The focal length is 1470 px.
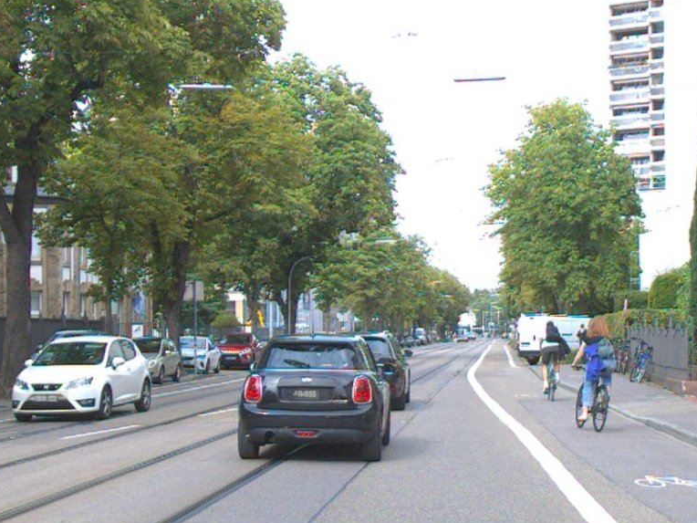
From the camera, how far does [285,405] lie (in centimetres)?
1652

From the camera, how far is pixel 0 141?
33.6 m

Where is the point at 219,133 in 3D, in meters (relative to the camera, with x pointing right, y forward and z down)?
(-4.55, 52.15, -4.26)

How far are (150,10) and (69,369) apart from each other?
33.1 ft

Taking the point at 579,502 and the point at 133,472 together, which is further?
the point at 133,472

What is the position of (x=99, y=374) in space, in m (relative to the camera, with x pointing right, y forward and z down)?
(-4.47, 26.50, 1.93)

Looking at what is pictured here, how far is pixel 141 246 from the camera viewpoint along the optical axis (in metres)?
52.0

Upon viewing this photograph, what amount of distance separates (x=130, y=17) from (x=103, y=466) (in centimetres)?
1725

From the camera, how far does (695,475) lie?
52.0 feet

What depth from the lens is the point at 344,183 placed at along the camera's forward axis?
263 feet

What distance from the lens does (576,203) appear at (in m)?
78.9

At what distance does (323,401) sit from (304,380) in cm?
31

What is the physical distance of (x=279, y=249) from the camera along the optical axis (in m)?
73.9

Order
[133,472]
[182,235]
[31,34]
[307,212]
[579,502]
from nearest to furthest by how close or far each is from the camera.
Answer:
[579,502], [133,472], [31,34], [182,235], [307,212]

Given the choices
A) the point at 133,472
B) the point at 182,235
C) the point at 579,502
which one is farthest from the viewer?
the point at 182,235

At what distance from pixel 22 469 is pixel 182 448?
326 cm

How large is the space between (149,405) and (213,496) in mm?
15783

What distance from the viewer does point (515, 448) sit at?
62.0ft

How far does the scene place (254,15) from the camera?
37.3m

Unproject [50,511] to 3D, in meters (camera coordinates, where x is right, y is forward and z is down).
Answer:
(-2.50, 12.33, 2.00)

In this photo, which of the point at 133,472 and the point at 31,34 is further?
the point at 31,34

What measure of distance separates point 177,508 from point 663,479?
558 cm
